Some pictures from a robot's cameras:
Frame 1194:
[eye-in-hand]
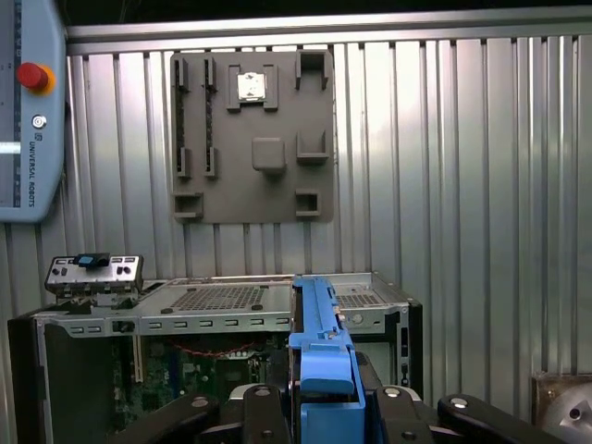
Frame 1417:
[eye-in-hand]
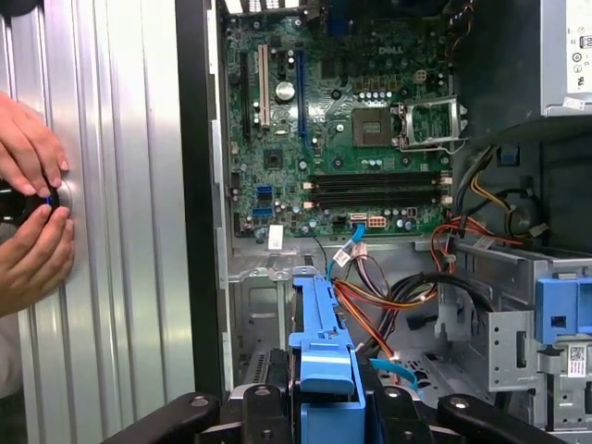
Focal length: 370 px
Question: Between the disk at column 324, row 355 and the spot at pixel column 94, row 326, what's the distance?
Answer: I'd say 41.0 cm.

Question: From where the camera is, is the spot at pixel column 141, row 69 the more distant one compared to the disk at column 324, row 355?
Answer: Yes.

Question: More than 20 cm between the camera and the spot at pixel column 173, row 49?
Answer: Yes.

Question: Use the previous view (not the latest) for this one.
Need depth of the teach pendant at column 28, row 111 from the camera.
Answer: The depth is 43.7 cm.

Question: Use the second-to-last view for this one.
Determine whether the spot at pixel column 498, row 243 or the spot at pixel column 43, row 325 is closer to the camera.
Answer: The spot at pixel column 43, row 325, it seems.

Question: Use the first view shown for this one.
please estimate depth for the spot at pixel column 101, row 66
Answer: 46.7 cm from the camera.

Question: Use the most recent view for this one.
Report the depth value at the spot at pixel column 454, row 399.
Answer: That's 10.7 cm.

